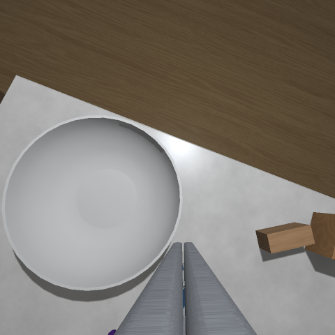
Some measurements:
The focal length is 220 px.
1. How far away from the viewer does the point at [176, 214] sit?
approx. 264 mm
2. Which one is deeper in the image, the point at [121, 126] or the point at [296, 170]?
the point at [296, 170]
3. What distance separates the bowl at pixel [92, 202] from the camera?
approx. 307 mm
